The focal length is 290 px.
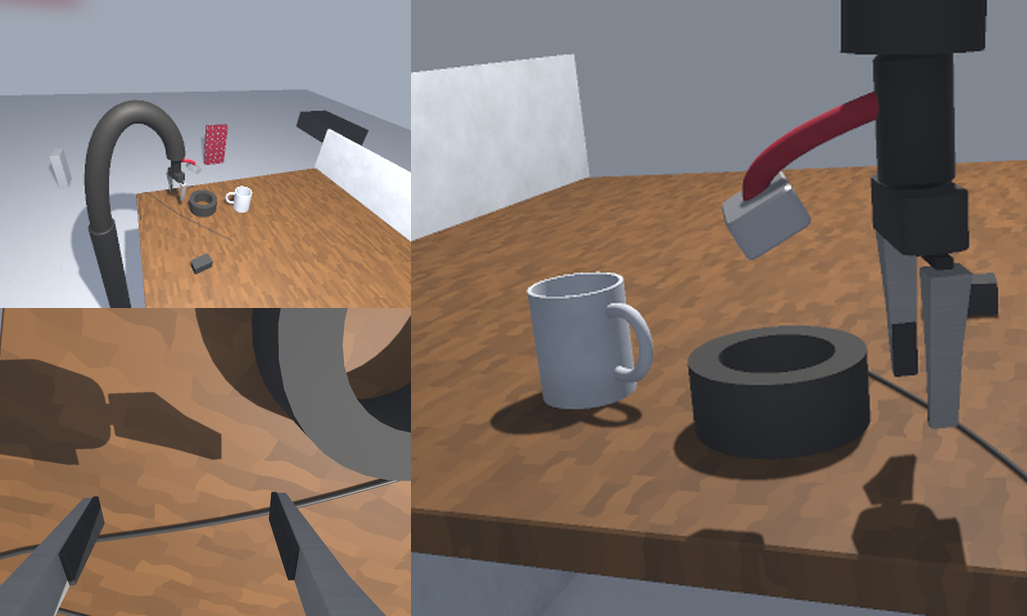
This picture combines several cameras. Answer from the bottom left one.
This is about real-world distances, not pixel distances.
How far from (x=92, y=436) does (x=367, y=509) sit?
0.552 ft

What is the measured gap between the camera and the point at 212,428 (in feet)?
0.496

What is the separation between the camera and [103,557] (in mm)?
191

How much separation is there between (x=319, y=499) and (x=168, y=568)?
4.33 inches

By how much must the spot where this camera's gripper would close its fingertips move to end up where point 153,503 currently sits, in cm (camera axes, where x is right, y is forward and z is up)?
(-2.3, 4.9, -0.5)

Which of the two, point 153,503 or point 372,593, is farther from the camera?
point 372,593

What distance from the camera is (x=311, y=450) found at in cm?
15.8

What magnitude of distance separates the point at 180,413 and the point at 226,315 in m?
0.050

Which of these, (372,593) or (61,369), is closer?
(61,369)

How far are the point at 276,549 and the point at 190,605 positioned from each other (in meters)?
0.080

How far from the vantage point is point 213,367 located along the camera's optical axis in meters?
0.137

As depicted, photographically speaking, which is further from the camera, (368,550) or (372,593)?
(372,593)

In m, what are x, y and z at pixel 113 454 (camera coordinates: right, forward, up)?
(-0.050, 0.157, 0.004)

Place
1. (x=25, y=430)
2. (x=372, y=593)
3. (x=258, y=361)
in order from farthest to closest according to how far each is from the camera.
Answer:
(x=372, y=593), (x=25, y=430), (x=258, y=361)

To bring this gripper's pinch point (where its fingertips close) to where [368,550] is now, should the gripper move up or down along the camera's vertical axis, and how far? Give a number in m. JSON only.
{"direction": "down", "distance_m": 0.041}

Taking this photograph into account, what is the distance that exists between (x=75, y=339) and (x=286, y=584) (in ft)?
0.662

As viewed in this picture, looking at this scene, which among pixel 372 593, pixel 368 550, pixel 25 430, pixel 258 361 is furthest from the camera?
pixel 372 593

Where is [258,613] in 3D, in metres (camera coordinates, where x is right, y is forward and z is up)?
(0.042, 0.222, -0.118)

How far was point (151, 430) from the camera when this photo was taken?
15.1 cm

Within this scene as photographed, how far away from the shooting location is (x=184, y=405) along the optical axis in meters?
0.145

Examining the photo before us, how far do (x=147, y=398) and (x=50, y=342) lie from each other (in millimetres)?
49

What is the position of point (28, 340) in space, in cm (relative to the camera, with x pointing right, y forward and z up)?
(-8.1, 13.0, 5.5)

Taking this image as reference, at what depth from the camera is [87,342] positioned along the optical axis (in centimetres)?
13.1

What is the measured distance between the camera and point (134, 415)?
14.7 cm

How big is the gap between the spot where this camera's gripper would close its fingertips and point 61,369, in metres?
0.088

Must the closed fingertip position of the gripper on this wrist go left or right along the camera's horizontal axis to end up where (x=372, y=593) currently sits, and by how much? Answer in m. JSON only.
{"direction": "right", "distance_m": 0.133}

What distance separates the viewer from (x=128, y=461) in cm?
15.9
